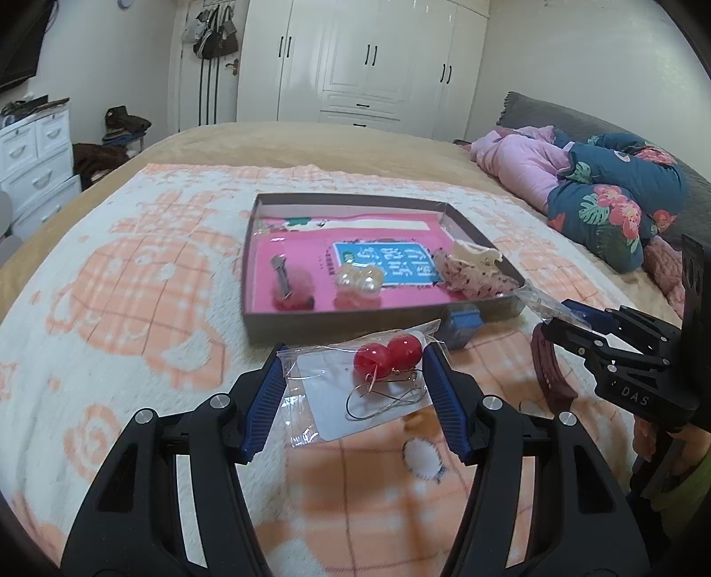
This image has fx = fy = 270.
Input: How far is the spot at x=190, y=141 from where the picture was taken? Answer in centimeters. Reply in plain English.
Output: I'd estimate 80.7 centimetres.
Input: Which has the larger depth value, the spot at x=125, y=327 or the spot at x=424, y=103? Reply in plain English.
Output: That would be the spot at x=424, y=103.
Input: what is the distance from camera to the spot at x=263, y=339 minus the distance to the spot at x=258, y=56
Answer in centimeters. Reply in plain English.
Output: -146.7 centimetres, approximately.
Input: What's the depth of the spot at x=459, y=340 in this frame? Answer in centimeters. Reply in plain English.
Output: Roughly 22.7 centimetres from the viewpoint.
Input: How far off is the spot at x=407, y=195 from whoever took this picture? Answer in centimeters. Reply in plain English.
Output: Its depth is about 51.8 centimetres.
